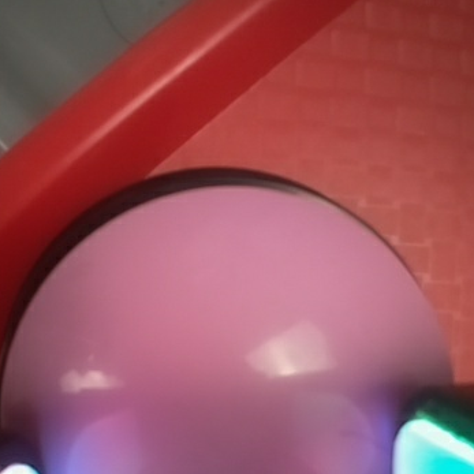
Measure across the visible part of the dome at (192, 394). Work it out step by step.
Actual size ~ 5.9 cm
Endpoints: (9, 343), (391, 449)
Apparent size = sqrt((391 - 9)**2 + (449 - 343)**2) = 396 px
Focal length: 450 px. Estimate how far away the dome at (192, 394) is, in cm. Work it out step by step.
Depth = focal length * actual size / apparent size = 450 * 5.9 / 396 = 6.7 cm
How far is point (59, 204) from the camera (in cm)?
8.5
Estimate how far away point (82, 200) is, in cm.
8.8
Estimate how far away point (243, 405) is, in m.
0.07
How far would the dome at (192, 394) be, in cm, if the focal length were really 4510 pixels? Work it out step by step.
Depth = focal length * actual size / apparent size = 4510 * 5.9 / 396 = 67.2 cm
